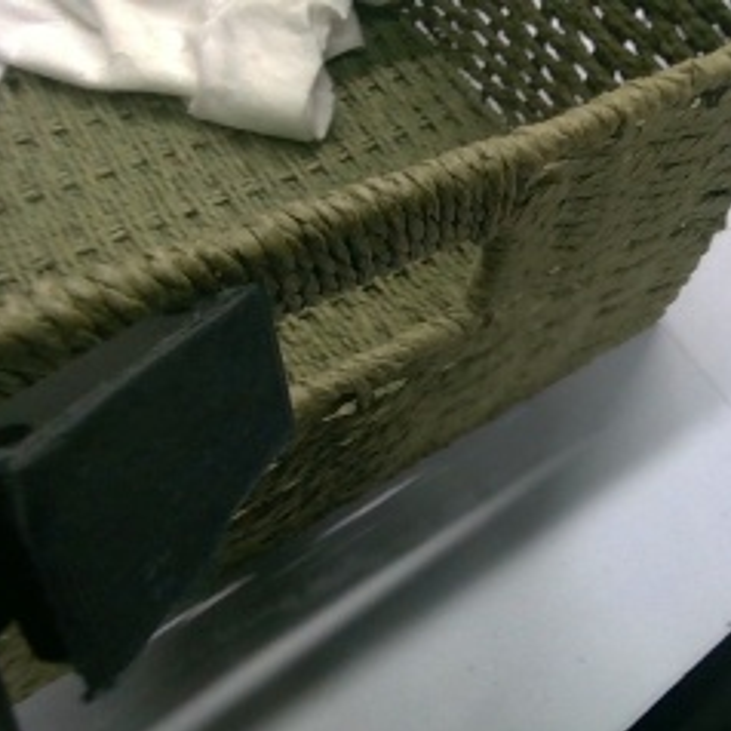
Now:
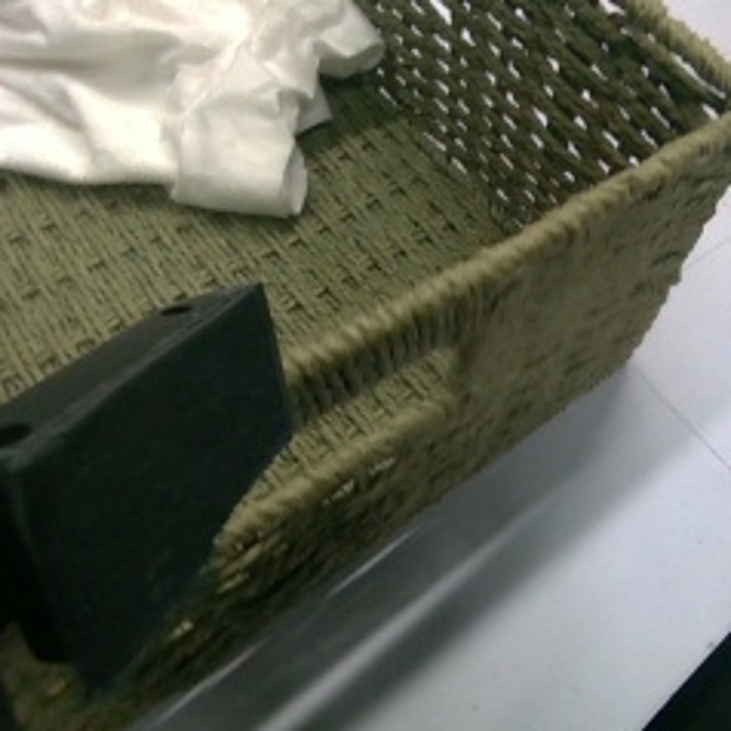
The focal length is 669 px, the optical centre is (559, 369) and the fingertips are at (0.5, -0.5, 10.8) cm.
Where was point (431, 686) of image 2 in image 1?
[426, 640]
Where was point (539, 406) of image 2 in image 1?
[563, 352]
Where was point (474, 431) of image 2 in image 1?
[492, 364]
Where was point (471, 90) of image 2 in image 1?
[514, 18]
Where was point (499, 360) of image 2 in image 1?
[525, 280]
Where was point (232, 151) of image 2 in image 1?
[256, 65]
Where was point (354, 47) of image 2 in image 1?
out of view
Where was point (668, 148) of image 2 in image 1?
out of view
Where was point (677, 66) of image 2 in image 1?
out of view
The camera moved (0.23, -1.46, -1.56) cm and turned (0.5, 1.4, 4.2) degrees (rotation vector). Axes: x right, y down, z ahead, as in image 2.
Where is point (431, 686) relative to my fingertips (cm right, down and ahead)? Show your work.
Same point in image 1: (426, 640)
Lens distortion: small
Without the rotation = (426, 640) rotated by (-0.5, -1.4, -4.2) degrees = (429, 658)
Disparity in y = 658 - 686 = -28 px
Pixels from centre = 658 - 369 = 289 px
Depth = (focal length * move down - pixels from centre * move ahead) / disparity = (669 * (-1.46) - 289 * (-1.56)) / (-28) = (-976.74 - (-450.84)) / (-28) = -525.9 / (-28) = 18.8 cm
Right of the camera = (x - centre x) * depth / focal length = (431 - 559) * 18.8 / 669 = -3.6 cm
Down from the camera = (y - centre y) * depth / focal length = (686 - 369) * 18.8 / 669 = 8.9 cm
From the fingertips = (right, down, depth) - fingertips = (-3.6, 8.9, 18.8) - (0.5, -0.5, 10.8) = (-4.1, 9.4, 8.0) cm
Would closing now pinch that exact spot? no
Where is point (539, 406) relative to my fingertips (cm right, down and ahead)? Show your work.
Same point in image 1: (563, 352)
Lens distortion: small
Without the rotation = (563, 352) rotated by (-0.5, -1.4, -4.2) degrees = (546, 358)
Disparity in y = 358 - 406 = -48 px
Pixels from centre = 358 - 369 = -11 px
Depth = (focal length * move down - pixels from centre * move ahead) / disparity = (669 * (-1.46) - (-11) * (-1.56)) / (-48) = (-976.74 - 17.16) / (-48) = -993.9 / (-48) = 20.7 cm
Right of the camera = (x - centre x) * depth / focal length = (539 - 559) * 20.7 / 669 = -0.6 cm
Down from the camera = (y - centre y) * depth / focal length = (406 - 369) * 20.7 / 669 = 1.1 cm
From the fingertips = (right, down, depth) - fingertips = (-0.6, 1.1, 20.7) - (0.5, -0.5, 10.8) = (-1.1, 1.6, 9.9) cm
Would closing now pinch that exact spot? no
